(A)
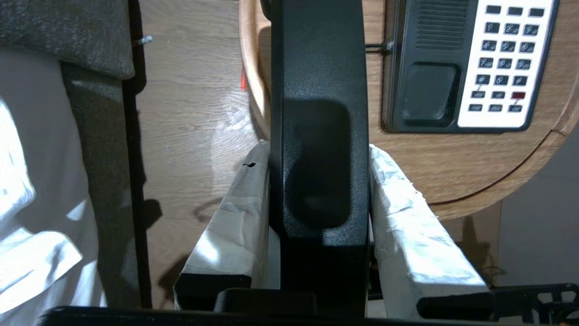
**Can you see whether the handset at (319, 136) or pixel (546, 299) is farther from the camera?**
Pixel (546, 299)

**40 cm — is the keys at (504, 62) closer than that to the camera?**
Yep

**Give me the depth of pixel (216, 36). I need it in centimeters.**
81.3 cm

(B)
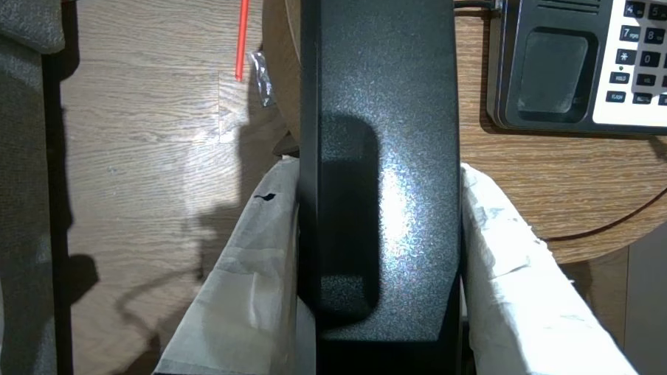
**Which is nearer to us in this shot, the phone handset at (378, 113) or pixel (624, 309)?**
The phone handset at (378, 113)

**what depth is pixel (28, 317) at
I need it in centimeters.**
61.2 cm

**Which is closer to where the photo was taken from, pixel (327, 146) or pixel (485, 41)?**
Pixel (327, 146)

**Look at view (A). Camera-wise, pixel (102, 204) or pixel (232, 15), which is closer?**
Pixel (102, 204)

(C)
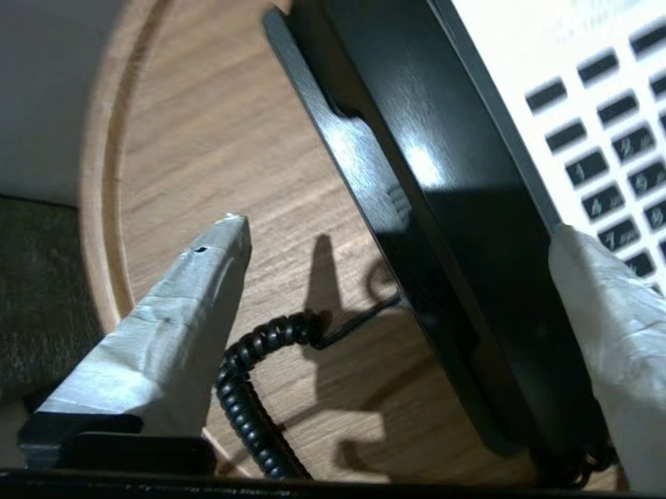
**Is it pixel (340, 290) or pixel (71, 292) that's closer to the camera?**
Pixel (340, 290)

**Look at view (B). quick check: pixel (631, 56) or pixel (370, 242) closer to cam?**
Pixel (370, 242)

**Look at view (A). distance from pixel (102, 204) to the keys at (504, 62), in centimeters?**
68.0 cm

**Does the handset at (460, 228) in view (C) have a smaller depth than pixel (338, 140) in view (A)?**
Nope

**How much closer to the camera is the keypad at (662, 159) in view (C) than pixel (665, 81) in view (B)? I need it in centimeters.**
16.6 cm

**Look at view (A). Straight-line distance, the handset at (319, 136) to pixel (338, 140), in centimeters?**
0.6 cm

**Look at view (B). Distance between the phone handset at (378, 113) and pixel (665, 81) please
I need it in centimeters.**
31.9 cm

